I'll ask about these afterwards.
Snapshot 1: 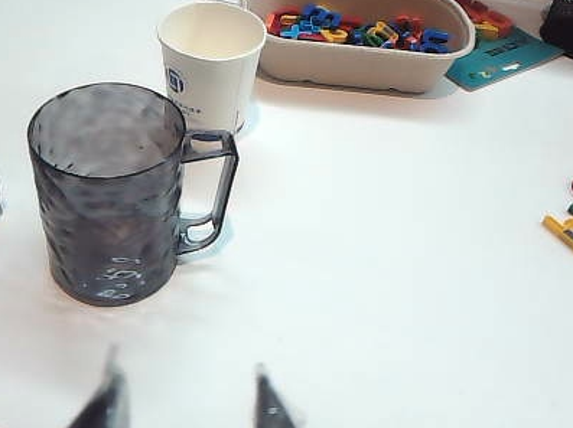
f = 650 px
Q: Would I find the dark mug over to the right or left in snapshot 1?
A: Left.
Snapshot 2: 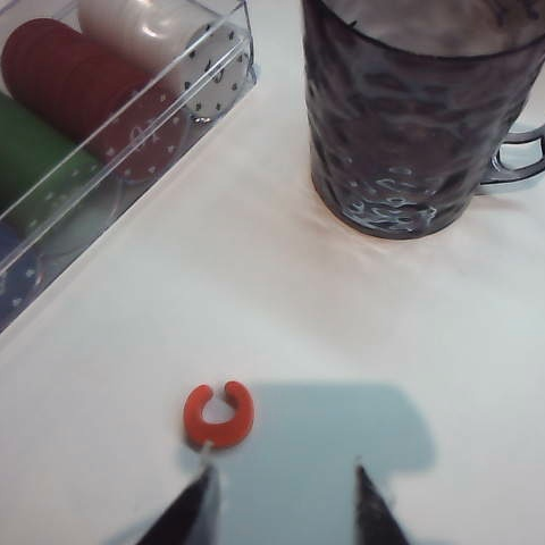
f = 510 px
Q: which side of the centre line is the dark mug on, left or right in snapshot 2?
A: Right.
